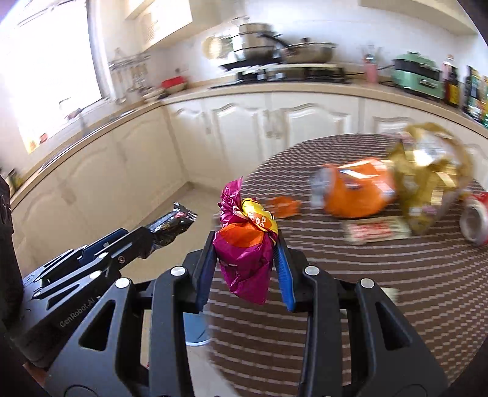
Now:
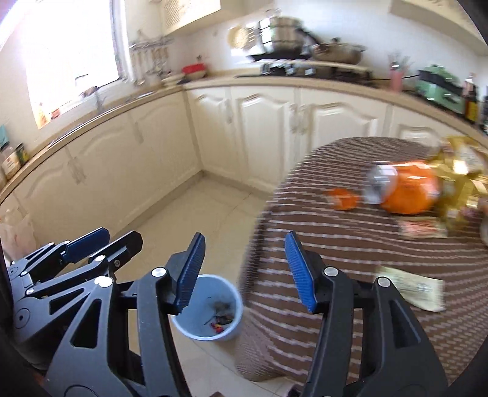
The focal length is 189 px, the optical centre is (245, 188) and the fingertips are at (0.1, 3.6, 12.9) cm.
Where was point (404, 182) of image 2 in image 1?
[349, 184]
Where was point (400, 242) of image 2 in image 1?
[344, 248]
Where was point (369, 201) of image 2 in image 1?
[313, 207]
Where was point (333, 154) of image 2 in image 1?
[287, 159]
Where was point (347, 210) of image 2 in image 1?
[288, 218]
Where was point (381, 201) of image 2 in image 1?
[325, 206]
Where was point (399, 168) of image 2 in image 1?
[349, 168]
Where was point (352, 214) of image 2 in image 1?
[294, 222]
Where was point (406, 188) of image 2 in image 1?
[351, 190]
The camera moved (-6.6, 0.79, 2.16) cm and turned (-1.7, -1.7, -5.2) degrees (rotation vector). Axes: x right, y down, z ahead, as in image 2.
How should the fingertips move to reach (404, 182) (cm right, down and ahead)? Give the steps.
Same point in image 1: (349, 184)
Lens distortion: too large to triangulate
Depth by eye ≈ 16.3 cm
Right of the camera ≈ 18.7 cm
Down from the camera ≈ -0.6 cm
Offset = (right, down, depth) − fingertips = (18.7, -0.6, 16.3) − (0.1, 3.6, 12.9) = (18.6, -4.2, 3.4) cm
Would the fingertips close on that exact spot? no
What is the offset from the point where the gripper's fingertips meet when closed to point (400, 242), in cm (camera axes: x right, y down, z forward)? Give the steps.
Same point in image 1: (344, 248)
Lens distortion: too large to triangulate
Depth by eye ≈ 14.7 cm
Right of the camera ≈ 16.8 cm
Down from the camera ≈ 5.9 cm
Offset = (right, down, depth) − fingertips = (16.8, 5.9, 14.7) − (0.1, 3.6, 12.9) = (16.7, 2.3, 1.8) cm
Would the fingertips close on that exact spot? no
